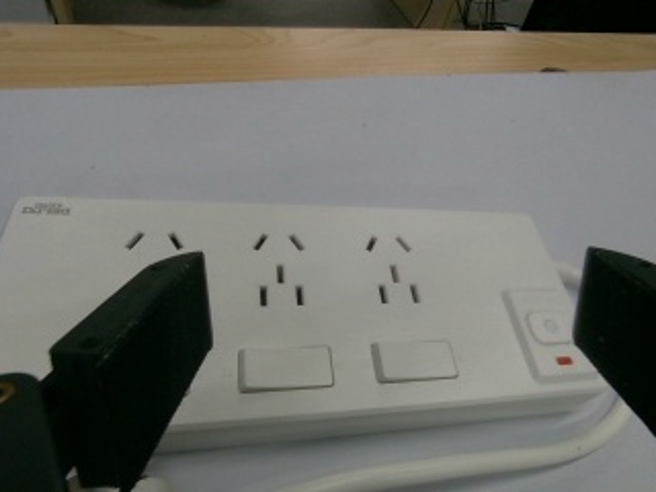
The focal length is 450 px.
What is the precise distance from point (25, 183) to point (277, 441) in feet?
0.506

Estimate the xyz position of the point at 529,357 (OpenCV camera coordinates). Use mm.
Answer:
(74, 41, 160)

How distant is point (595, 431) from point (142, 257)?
0.596 feet

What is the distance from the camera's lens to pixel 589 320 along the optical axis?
0.092 meters

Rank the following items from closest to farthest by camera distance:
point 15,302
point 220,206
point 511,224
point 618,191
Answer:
point 15,302
point 220,206
point 511,224
point 618,191

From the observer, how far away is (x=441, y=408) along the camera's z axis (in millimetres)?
145

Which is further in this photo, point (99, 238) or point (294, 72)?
point (294, 72)

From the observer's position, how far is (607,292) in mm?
86

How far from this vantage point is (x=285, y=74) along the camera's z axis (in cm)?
31.3

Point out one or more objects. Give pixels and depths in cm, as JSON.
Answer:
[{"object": "power strip", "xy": [322, 308], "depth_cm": 15.7}]

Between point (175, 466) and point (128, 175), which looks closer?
point (175, 466)

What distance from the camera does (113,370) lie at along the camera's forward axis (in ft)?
0.214

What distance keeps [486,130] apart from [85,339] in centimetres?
27.3

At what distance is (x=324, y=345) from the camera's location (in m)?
0.149

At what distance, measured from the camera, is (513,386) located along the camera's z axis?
0.501 feet

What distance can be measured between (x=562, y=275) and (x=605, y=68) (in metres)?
0.319

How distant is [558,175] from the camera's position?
10.68 inches

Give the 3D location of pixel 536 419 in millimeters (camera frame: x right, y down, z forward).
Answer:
(82, 69, 172)
